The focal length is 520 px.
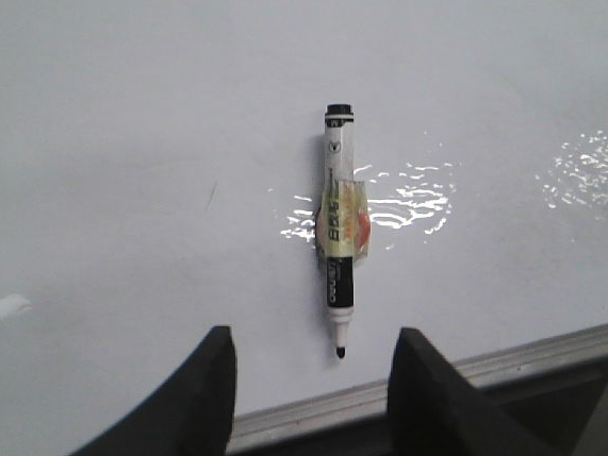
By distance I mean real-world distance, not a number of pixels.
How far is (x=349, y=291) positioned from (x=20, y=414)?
183 mm

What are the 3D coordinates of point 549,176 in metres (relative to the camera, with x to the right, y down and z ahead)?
(0.144, -0.030, 0.306)

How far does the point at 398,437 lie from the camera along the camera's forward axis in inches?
4.15

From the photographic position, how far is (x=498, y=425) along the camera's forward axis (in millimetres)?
77

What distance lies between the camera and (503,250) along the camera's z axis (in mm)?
306

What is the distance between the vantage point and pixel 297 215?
0.949 feet

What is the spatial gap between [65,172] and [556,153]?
273mm

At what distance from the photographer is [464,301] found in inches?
12.00

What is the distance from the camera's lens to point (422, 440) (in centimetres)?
9.0

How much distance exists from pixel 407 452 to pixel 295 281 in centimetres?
19.4

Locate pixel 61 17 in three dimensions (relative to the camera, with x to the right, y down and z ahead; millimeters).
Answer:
(-123, -107, 268)

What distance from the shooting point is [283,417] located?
294 millimetres

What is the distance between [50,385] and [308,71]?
0.705 ft

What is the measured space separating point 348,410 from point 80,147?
0.665 ft

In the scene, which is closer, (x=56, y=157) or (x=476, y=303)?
(x=56, y=157)

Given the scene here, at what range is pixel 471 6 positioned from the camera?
0.29m

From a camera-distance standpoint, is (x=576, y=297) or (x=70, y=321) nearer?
(x=70, y=321)

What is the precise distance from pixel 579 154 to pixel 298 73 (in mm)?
172

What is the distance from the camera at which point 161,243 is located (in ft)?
0.93

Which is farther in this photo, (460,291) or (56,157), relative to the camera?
(460,291)

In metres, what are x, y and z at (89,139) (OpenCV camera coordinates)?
(-0.111, -0.046, 0.275)
